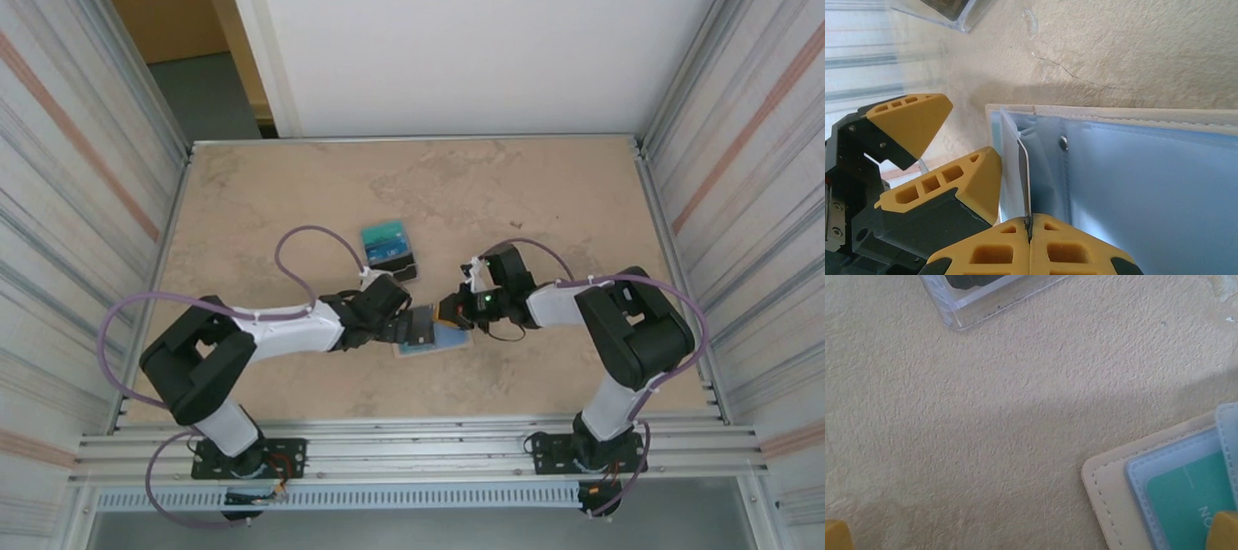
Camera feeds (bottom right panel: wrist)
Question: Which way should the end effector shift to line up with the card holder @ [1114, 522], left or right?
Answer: right

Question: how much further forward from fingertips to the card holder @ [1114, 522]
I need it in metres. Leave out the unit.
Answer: 0.009

